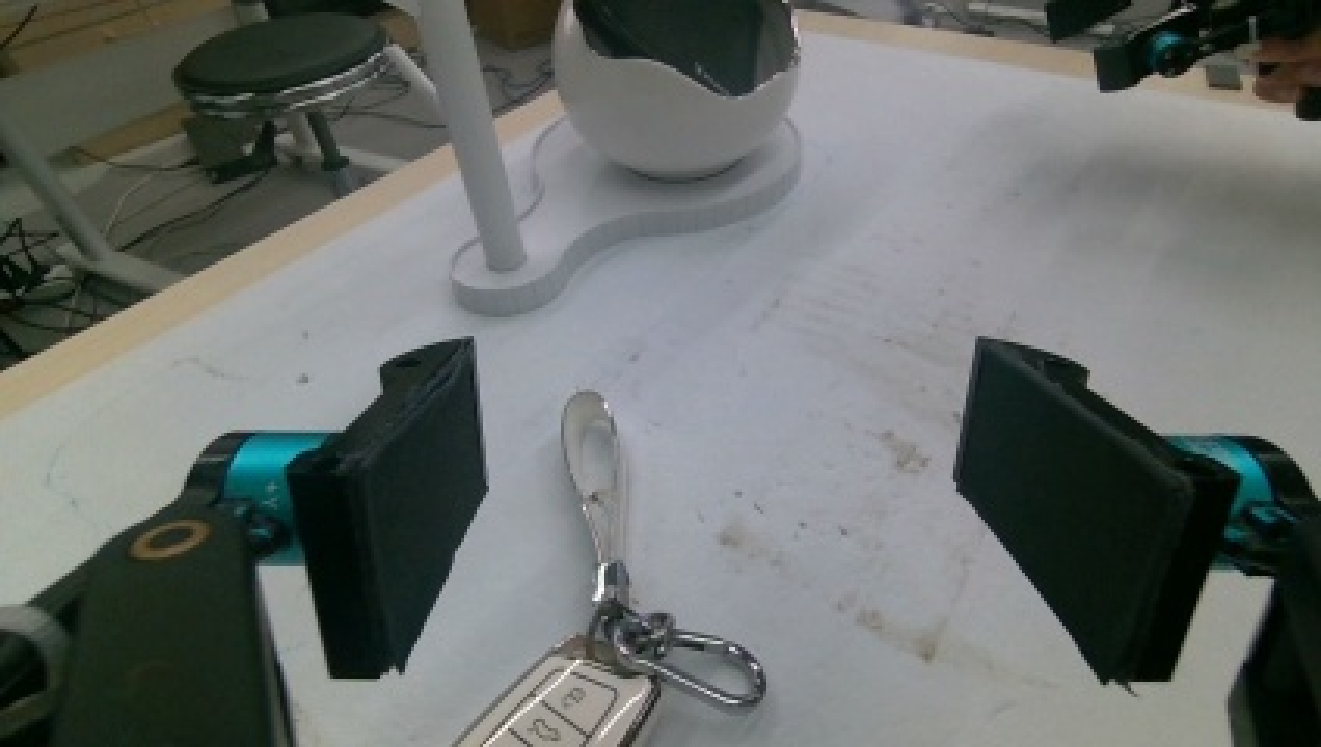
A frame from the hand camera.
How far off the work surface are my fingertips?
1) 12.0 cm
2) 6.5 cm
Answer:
1) 12.0 cm
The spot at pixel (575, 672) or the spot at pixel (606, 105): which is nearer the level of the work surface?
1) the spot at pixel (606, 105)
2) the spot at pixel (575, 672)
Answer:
2) the spot at pixel (575, 672)
